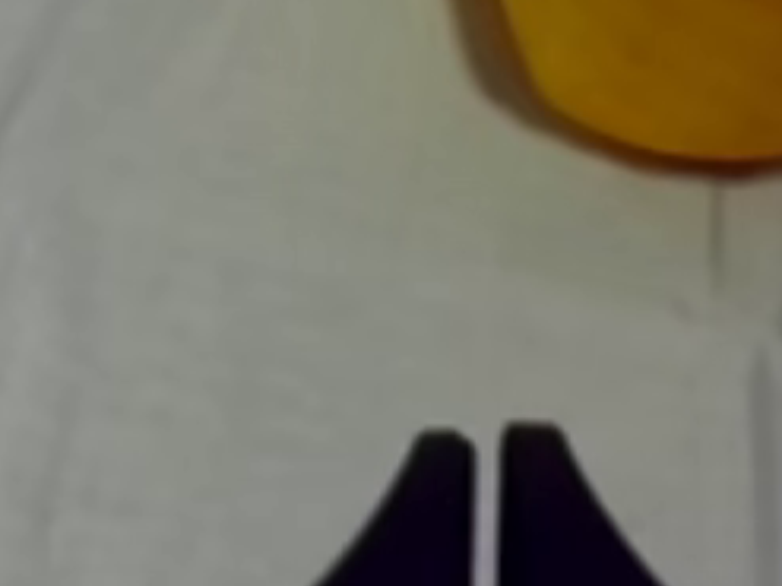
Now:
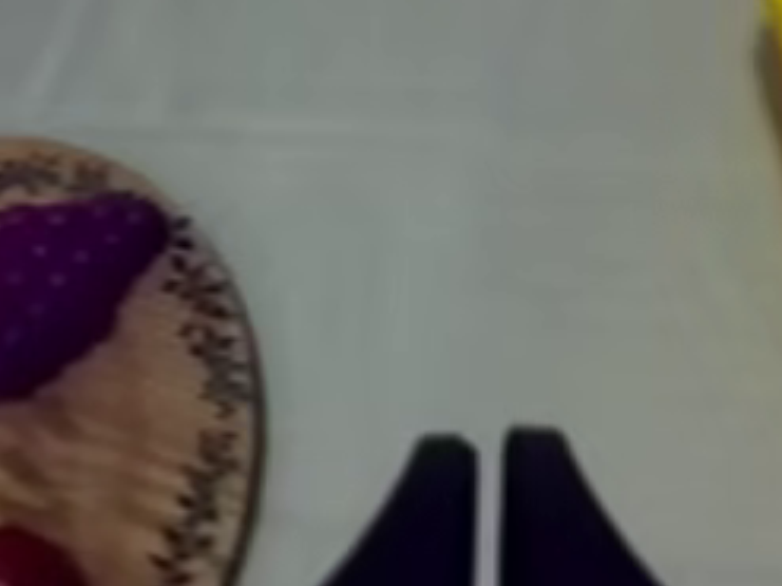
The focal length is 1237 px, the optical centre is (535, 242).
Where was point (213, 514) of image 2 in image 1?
out of view
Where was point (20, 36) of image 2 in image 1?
out of view
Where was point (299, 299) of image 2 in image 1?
out of view
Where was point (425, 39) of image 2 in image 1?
out of view
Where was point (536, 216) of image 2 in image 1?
out of view
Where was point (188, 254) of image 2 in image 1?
out of view
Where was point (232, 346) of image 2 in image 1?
out of view
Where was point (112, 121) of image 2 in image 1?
out of view
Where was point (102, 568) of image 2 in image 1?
out of view
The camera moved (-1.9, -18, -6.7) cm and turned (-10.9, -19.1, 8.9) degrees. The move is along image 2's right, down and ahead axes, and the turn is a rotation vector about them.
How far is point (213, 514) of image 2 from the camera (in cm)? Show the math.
Match in image 1: out of view, so can't triangulate
Depth ≈ 42.4 cm
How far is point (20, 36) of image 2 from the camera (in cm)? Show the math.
Match in image 1: out of view, so can't triangulate
Depth ≈ 56.9 cm
